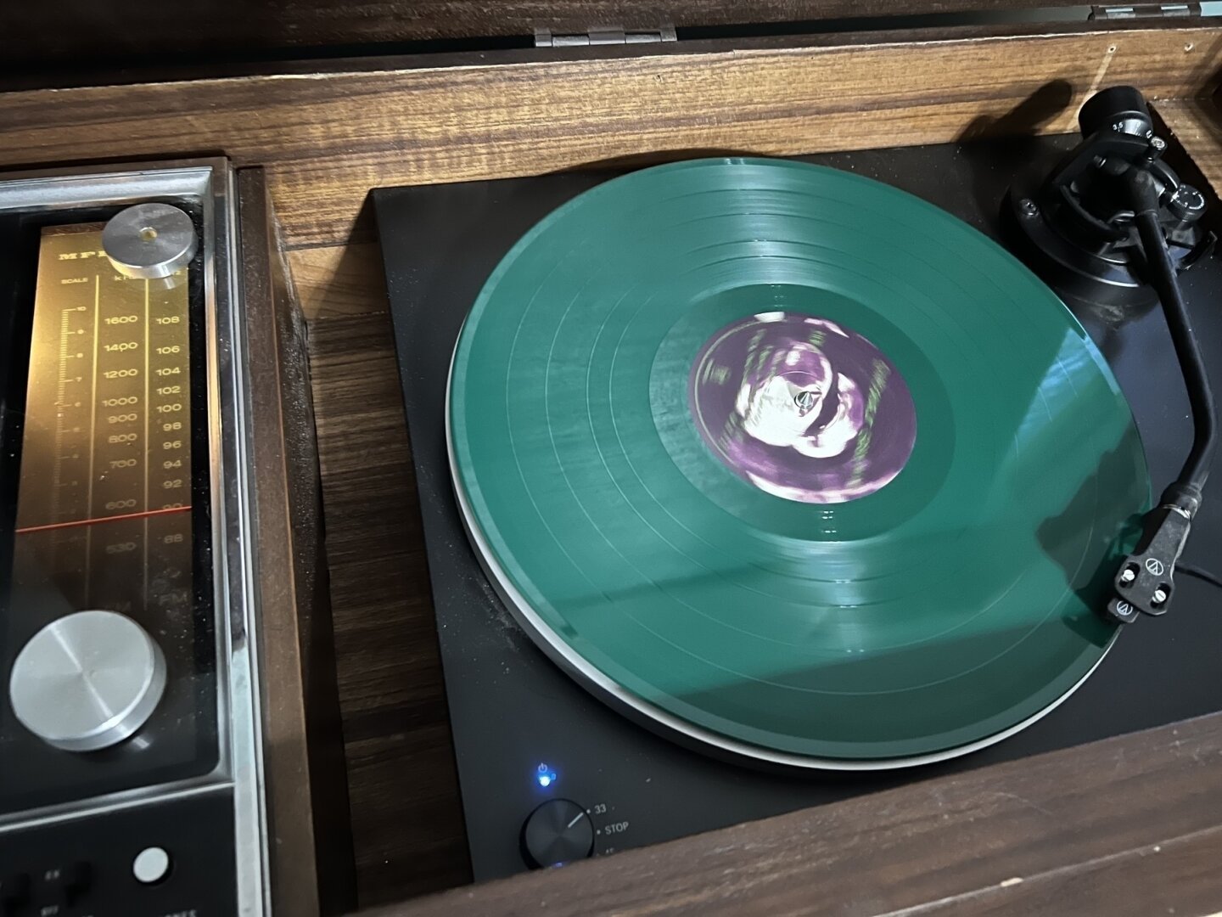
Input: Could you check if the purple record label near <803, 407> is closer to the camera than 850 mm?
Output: yes
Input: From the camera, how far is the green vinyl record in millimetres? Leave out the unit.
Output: 611
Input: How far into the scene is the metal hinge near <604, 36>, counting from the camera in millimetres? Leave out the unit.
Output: 662
